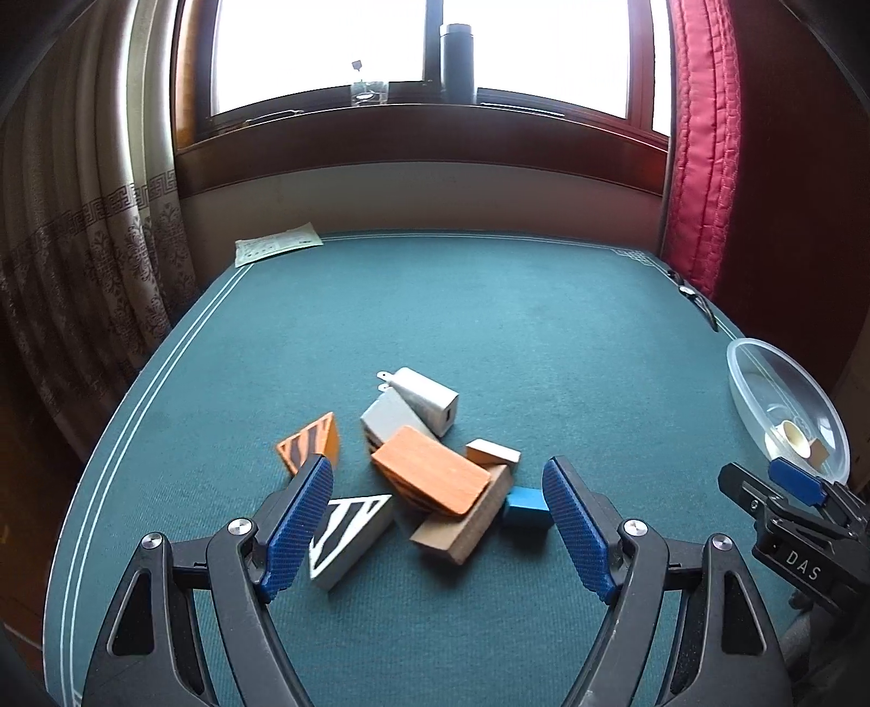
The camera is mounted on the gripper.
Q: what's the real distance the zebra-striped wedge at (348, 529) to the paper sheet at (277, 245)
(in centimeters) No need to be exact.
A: 49
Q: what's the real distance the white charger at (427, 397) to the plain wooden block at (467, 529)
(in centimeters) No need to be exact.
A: 9
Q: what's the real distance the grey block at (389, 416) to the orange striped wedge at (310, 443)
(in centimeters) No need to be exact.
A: 5
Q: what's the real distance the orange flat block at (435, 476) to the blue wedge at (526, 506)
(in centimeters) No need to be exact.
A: 5
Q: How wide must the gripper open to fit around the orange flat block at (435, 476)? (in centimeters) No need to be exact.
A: 3
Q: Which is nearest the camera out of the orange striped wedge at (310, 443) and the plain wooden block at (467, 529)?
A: plain wooden block
